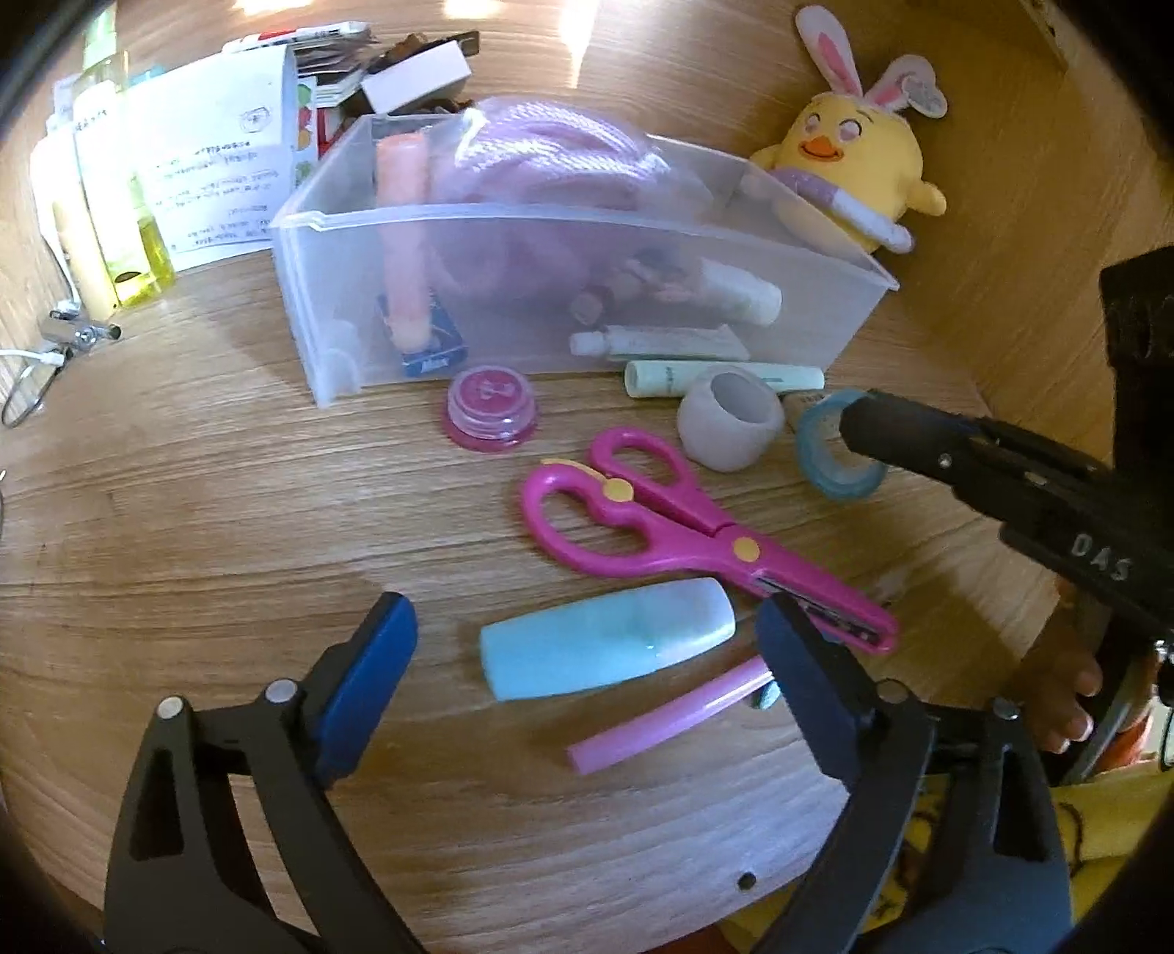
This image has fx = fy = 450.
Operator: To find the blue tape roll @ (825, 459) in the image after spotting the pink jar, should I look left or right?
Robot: right
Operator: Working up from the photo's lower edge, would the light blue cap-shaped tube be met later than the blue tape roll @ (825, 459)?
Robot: no
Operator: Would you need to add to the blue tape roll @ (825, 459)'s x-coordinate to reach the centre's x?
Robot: no
